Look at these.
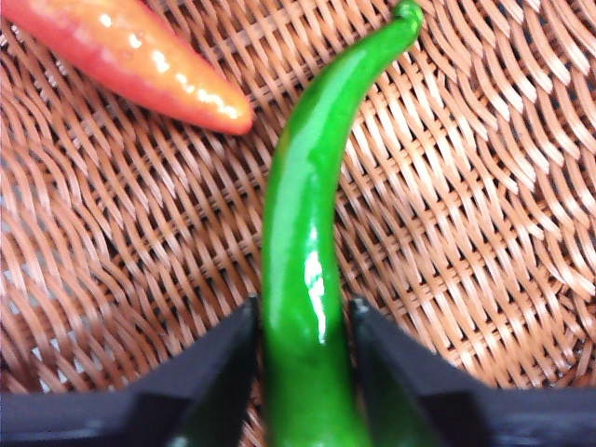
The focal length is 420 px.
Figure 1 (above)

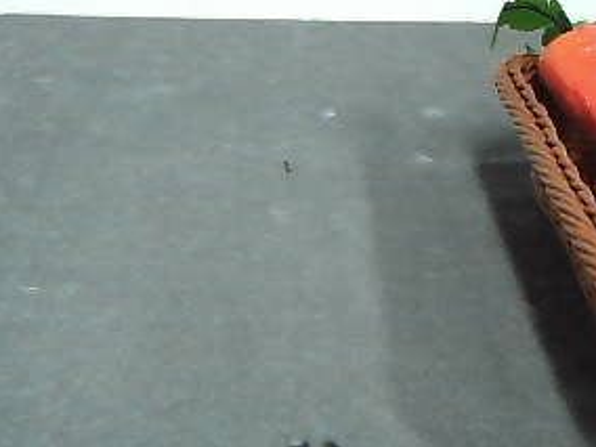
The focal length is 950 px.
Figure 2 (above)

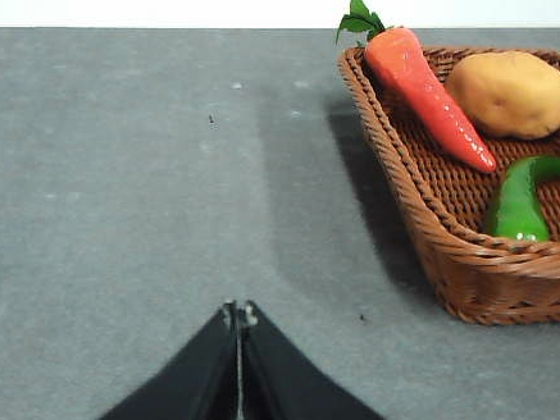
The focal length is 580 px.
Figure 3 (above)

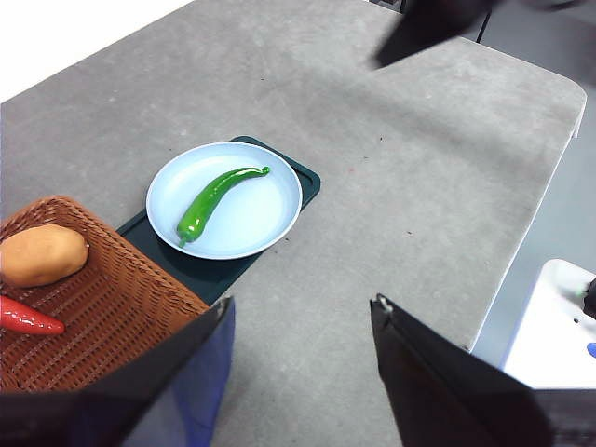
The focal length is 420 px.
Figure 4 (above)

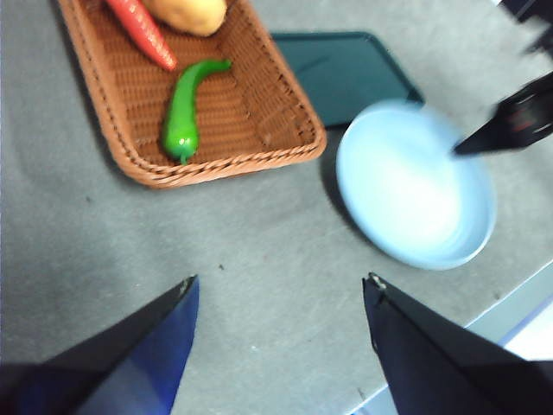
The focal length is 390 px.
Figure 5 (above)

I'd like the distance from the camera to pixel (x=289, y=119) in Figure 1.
13.5 cm from the camera.
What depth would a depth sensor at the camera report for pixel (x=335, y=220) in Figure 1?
Roughly 15.1 cm.
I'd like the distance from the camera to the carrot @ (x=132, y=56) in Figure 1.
About 12.2 cm from the camera.
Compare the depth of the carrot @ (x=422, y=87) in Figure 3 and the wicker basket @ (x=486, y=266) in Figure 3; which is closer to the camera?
Looks like the wicker basket.
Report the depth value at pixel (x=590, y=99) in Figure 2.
Approximately 44.0 cm.
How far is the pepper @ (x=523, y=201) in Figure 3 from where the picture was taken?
The pepper @ (x=523, y=201) in Figure 3 sits about 32.7 cm away.
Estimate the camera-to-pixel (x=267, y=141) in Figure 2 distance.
Approximately 53.5 cm.
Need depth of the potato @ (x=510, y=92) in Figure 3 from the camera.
About 43.4 cm from the camera.
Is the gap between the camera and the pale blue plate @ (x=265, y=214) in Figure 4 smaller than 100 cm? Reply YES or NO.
YES.
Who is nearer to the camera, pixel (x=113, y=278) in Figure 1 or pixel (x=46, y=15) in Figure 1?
Going with pixel (x=46, y=15) in Figure 1.
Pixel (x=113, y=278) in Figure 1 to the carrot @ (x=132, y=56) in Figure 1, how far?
About 7.5 cm, straight-line.
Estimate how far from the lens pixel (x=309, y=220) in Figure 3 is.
The depth is 37.6 cm.
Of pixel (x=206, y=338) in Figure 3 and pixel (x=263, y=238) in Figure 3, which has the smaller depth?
Pixel (x=206, y=338) in Figure 3 sits closer.
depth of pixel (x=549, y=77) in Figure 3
Depth: 43.6 cm.
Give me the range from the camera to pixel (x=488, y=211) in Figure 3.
About 33.6 cm from the camera.
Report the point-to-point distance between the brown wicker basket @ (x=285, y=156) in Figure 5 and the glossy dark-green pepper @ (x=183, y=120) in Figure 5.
Around 9.5 cm, point to point.
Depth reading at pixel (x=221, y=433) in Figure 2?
Looks like 31.9 cm.
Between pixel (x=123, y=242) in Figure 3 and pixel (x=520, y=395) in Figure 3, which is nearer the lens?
It's pixel (x=520, y=395) in Figure 3.
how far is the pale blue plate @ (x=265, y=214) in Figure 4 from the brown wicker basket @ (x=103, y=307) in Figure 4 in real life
My estimate is 22.4 cm.
